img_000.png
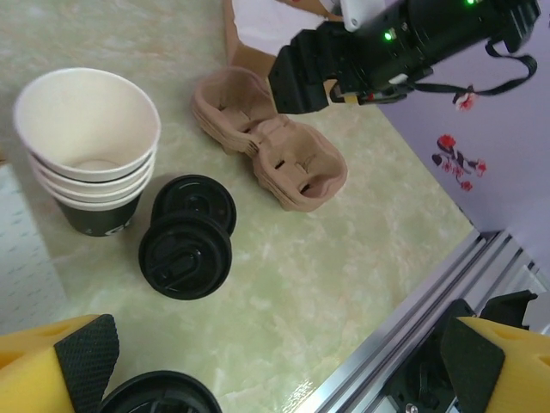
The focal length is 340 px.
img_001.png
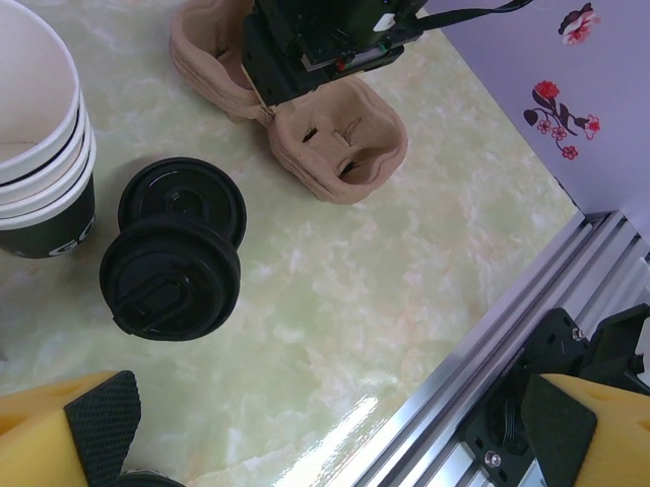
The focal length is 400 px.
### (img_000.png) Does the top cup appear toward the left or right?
left

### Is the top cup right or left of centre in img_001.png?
left

